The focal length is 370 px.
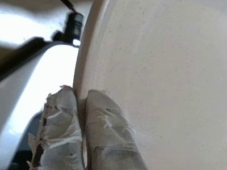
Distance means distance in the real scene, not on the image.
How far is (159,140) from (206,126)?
0.030 m

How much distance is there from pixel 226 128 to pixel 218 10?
64 millimetres

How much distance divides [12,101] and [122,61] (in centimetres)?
30.7

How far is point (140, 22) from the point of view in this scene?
0.169 meters

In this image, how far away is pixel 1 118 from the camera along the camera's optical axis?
43.9cm

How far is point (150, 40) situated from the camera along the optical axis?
0.579 feet

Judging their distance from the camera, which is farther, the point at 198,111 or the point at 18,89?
the point at 18,89

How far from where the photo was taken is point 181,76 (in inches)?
7.56

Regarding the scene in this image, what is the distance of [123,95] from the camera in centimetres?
17.3

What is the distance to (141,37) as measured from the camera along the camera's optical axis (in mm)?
172

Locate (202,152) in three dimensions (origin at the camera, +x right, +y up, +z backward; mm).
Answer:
(47, -37, -208)

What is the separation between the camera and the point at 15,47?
67.8 centimetres

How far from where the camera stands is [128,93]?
0.575ft

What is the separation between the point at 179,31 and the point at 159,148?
0.058 m

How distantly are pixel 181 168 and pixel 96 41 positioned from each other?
94mm

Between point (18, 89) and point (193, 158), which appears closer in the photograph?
point (193, 158)

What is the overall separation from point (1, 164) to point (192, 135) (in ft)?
1.016

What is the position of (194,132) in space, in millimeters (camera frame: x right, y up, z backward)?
(42, -25, -203)

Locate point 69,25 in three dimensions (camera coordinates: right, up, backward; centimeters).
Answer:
(-6.2, 8.2, -51.9)

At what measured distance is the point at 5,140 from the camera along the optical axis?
443 mm
